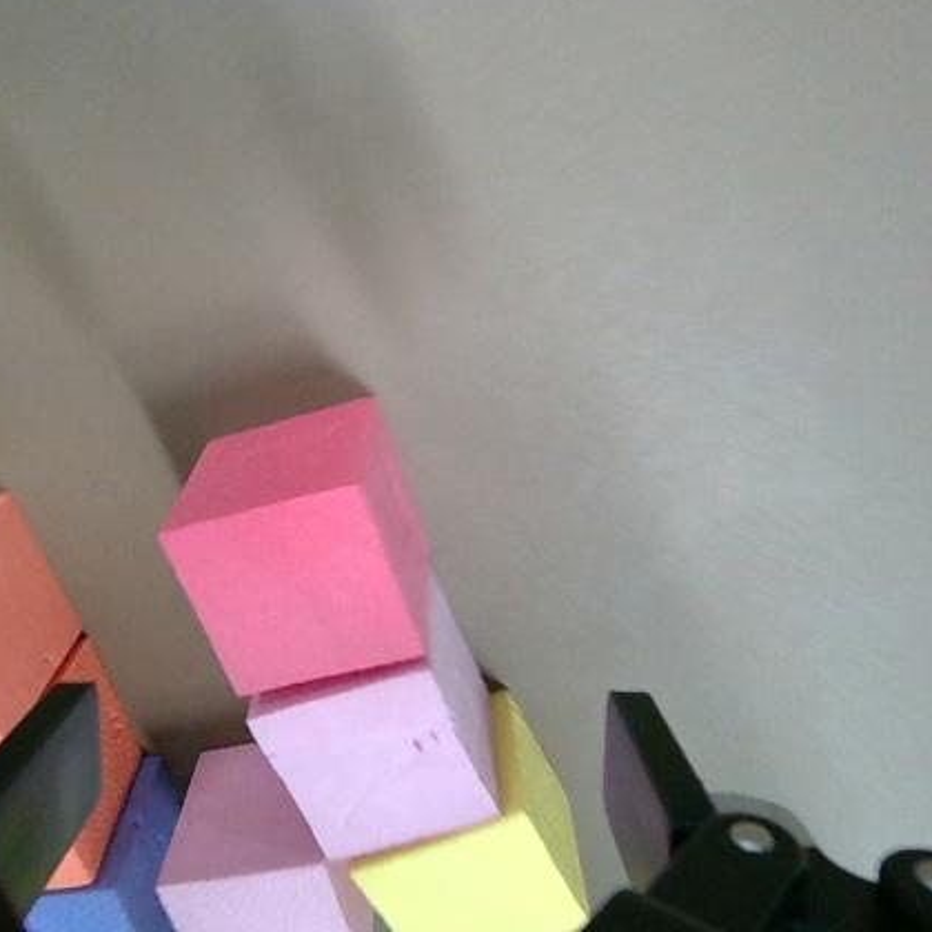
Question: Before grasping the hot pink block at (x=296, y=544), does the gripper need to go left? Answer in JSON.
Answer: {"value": true}

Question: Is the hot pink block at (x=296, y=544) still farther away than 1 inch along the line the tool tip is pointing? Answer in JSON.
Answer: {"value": true}

